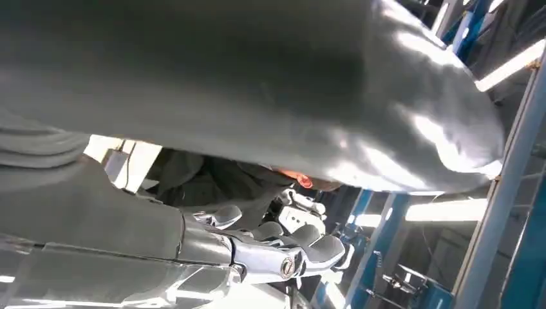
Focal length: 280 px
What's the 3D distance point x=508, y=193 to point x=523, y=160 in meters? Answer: 0.30 meters.
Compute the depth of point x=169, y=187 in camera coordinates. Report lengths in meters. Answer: 1.00 meters.
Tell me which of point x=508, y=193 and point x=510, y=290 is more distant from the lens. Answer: Point x=508, y=193.
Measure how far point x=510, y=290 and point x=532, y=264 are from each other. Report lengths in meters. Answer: 0.21 meters.
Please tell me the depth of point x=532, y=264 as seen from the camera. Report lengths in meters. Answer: 1.71 meters.
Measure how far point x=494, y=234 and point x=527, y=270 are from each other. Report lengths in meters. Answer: 0.41 meters.
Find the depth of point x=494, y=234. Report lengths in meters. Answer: 2.09 meters.
